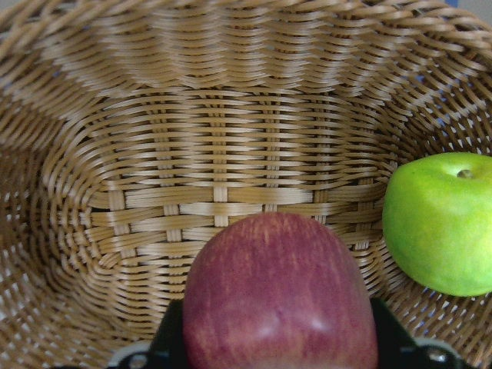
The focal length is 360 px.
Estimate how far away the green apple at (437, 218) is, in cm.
20.1
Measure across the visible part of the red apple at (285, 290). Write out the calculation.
True size: about 6.9 cm
Edges: (185, 290), (366, 290)
Size in the image = 366 - 185 = 181 px
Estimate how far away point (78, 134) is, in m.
0.202
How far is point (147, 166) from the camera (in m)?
0.212
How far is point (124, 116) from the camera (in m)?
0.204
